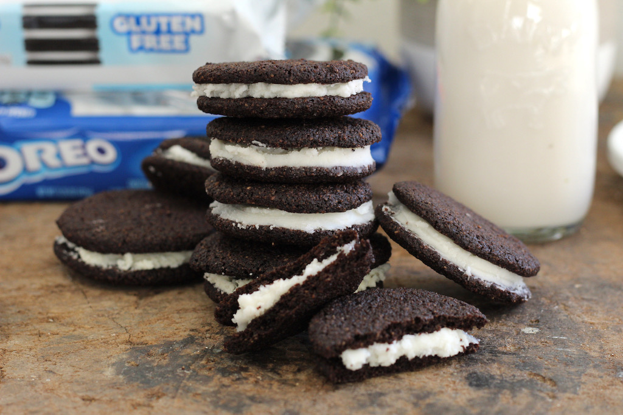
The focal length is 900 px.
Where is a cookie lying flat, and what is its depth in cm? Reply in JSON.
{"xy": [263, 259], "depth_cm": 27.5}
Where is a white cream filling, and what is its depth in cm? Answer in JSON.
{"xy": [238, 282], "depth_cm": 28.2}
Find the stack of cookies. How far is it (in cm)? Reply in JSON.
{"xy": [288, 179], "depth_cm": 26.9}
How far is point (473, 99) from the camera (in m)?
0.328
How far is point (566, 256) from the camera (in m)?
0.328
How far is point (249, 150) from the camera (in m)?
0.271
